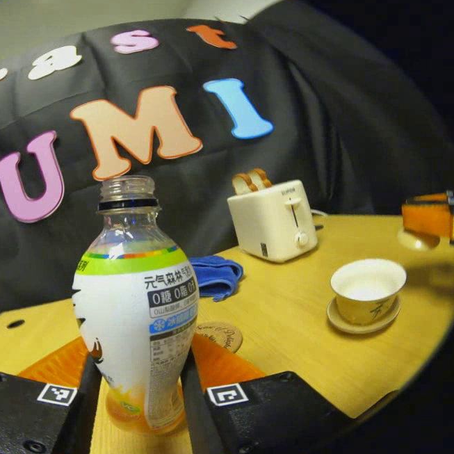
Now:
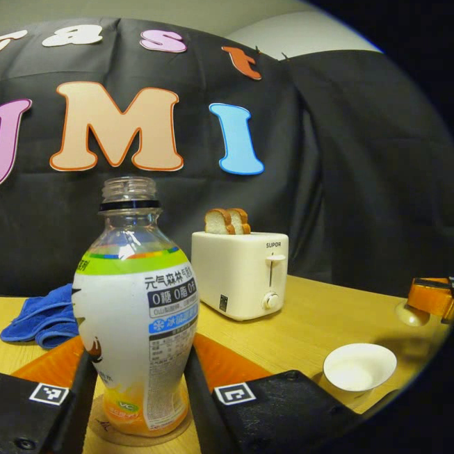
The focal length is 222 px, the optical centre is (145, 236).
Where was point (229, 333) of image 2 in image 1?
[274, 275]
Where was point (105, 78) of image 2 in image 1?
[105, 93]
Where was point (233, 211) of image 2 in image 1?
[252, 172]
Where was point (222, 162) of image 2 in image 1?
[234, 131]
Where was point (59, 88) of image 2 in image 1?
[72, 114]
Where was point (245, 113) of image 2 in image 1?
[237, 83]
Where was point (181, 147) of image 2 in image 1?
[194, 130]
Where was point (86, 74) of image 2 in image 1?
[87, 94]
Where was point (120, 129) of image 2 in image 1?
[138, 132]
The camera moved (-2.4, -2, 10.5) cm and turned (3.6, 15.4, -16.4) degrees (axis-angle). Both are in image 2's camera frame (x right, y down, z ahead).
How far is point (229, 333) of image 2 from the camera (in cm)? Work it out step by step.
In image 1: (274, 275)
Lens distortion: too large to triangulate
Depth by eye ≈ 31.4 cm
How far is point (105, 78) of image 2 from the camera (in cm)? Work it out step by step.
In image 1: (105, 93)
Lens distortion: too large to triangulate
Depth by eye ≈ 51.6 cm
